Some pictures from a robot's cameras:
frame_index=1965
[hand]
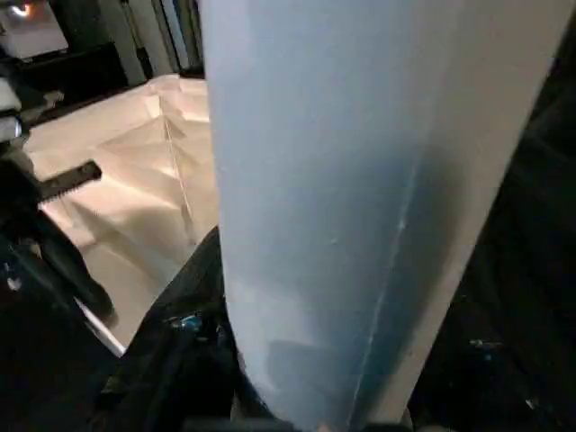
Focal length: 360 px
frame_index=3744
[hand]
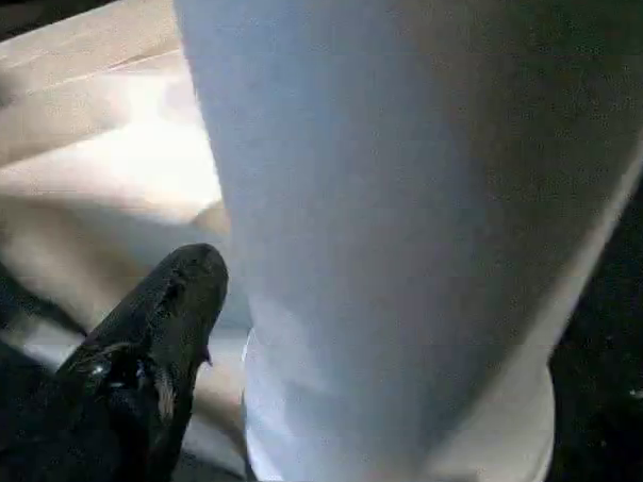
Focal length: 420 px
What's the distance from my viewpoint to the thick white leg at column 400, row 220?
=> 2.0 in
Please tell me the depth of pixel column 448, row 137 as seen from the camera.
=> 1.8 in
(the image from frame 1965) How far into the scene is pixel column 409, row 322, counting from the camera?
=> 2.3 in
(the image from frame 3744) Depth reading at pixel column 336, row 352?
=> 2.5 in
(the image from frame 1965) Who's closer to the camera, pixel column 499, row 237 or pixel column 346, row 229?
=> pixel column 346, row 229
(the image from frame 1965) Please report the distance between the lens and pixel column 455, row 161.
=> 1.8 in
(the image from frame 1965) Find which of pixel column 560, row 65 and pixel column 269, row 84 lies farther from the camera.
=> pixel column 560, row 65
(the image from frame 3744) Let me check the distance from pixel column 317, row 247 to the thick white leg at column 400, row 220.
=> 0.4 in
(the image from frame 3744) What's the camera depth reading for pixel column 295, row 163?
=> 2.0 in
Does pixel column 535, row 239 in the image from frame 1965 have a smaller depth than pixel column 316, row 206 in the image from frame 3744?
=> no
